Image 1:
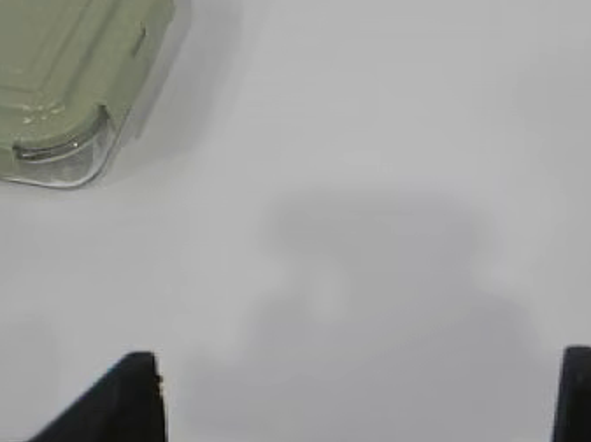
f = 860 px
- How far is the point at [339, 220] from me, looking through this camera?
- Around 15.9 inches.
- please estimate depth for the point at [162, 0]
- About 16.9 inches from the camera.
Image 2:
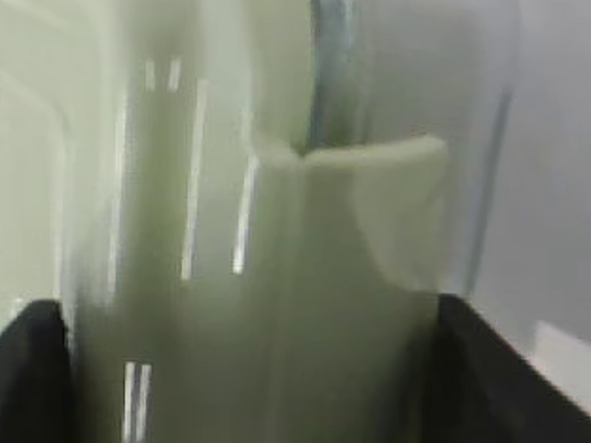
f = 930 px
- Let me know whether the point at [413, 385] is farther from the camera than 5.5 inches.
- No
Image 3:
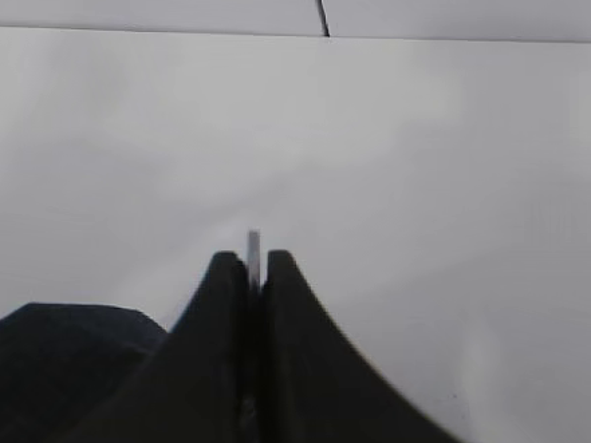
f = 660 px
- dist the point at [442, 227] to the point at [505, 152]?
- Just about 2.4 inches.
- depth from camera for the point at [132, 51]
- Approximately 20.2 inches.
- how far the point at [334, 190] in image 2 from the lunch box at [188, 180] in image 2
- They're about 0.6 inches apart.
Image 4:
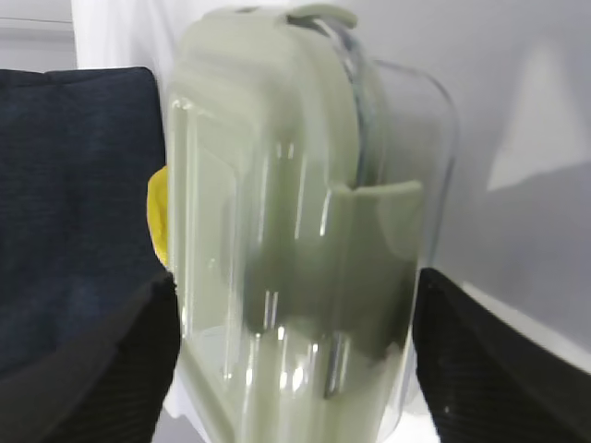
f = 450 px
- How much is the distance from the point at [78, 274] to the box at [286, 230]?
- About 10.9 inches.
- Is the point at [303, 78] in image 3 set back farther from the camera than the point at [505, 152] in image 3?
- Yes
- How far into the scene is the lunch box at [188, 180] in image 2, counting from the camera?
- Depth: 3.8 inches.
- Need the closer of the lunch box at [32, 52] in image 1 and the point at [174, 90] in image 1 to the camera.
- I'd say the lunch box at [32, 52] in image 1.
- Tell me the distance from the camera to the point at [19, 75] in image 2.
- That's 4.8 inches.
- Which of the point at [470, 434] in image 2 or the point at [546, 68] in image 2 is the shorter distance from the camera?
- the point at [470, 434] in image 2
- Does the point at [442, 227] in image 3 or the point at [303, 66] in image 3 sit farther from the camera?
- The point at [303, 66] in image 3.
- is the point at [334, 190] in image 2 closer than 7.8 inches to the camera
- Yes
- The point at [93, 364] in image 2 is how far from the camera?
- Roughly 4.2 inches.
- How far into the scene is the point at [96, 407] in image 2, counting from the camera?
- Close to 4.3 inches.
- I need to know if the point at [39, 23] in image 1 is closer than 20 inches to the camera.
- Yes
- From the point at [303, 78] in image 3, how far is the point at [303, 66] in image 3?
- That's roughly 0.5 inches.
